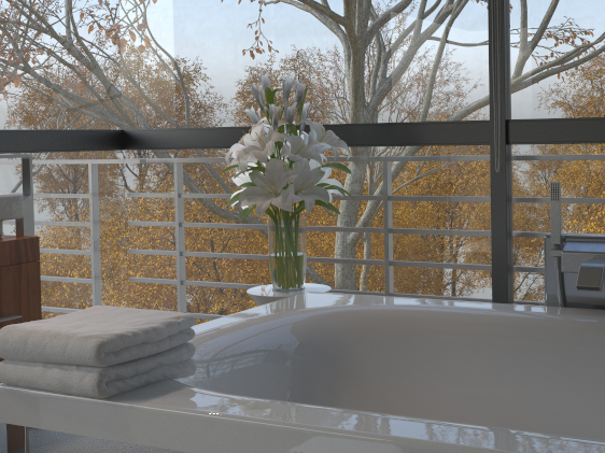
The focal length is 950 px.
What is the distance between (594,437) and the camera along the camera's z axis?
8.30 ft

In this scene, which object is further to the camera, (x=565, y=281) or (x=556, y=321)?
(x=565, y=281)

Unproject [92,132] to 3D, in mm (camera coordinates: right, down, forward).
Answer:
(-916, -413, 4262)

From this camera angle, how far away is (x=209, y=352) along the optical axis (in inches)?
100

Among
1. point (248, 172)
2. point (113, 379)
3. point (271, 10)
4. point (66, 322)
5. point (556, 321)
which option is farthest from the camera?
point (271, 10)

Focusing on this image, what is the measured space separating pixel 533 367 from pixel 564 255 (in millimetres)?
358

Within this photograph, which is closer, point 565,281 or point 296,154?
point 565,281

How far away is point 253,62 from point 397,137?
2.73 m

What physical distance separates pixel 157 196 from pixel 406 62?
890 cm

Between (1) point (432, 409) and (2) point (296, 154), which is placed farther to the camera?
(2) point (296, 154)

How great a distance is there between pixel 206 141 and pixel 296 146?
921mm

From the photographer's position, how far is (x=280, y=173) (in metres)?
3.32

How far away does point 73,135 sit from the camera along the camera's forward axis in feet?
13.7

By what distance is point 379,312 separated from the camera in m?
2.94

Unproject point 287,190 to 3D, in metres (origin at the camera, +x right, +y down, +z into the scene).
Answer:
(-0.05, -0.12, 3.28)

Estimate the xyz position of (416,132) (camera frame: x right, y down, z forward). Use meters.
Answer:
(0.44, -0.36, 3.67)

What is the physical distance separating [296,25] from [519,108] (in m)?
1.65

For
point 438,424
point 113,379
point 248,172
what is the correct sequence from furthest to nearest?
point 248,172, point 113,379, point 438,424

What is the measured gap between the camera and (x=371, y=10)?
761 inches

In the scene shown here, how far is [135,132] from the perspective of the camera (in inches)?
173

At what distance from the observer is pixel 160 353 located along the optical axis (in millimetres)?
2139

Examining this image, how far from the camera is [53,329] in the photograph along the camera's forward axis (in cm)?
208

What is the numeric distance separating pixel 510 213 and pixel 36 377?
16.5 ft
